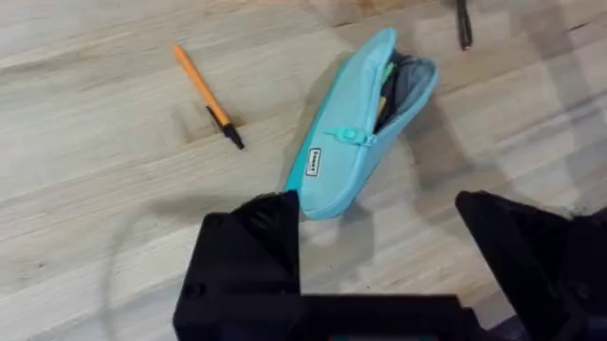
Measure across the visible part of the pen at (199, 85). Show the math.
Actual size: about 14.4 cm
Edge pixels: (173, 46), (241, 148)
Size in the image = sqrt((241 - 173)^2 + (148 - 46)^2) = 123 px
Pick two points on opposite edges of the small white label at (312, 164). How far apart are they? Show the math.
Actual size: about 3.1 cm
Edge pixels: (311, 175), (315, 148)
Size in the image = sqrt((315 - 311)^2 + (175 - 148)^2) = 27 px
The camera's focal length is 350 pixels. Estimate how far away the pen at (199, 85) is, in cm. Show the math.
Depth = focal length * actual size / size in the image = 350 * 14.4 / 123 = 41.0 cm
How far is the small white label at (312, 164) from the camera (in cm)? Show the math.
Depth = focal length * actual size / size in the image = 350 * 3.1 / 27 = 40.2 cm
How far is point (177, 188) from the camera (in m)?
0.391
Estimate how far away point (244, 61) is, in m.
0.429
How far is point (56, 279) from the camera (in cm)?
35.3
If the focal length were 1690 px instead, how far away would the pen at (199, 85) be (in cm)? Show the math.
Depth = focal length * actual size / size in the image = 1690 * 14.4 / 123 = 197.9 cm
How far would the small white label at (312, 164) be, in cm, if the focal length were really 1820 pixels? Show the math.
Depth = focal length * actual size / size in the image = 1820 * 3.1 / 27 = 209.0 cm
